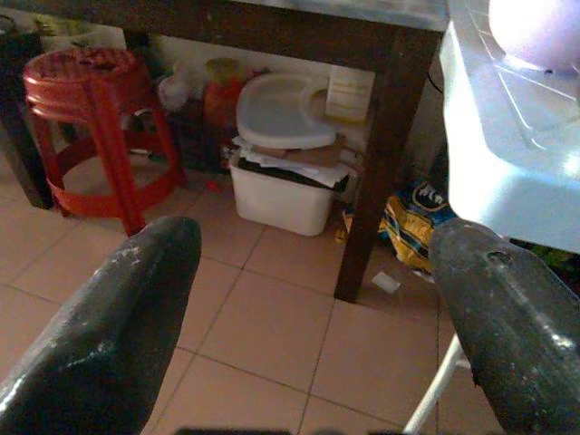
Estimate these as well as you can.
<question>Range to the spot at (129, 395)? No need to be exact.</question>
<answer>0.06m</answer>
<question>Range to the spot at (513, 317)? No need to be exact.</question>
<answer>0.07m</answer>
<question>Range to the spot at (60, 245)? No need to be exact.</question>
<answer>1.06m</answer>
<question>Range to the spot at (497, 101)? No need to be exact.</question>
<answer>0.27m</answer>
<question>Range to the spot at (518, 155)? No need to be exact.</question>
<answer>0.21m</answer>
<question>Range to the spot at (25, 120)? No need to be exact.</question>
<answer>1.03m</answer>
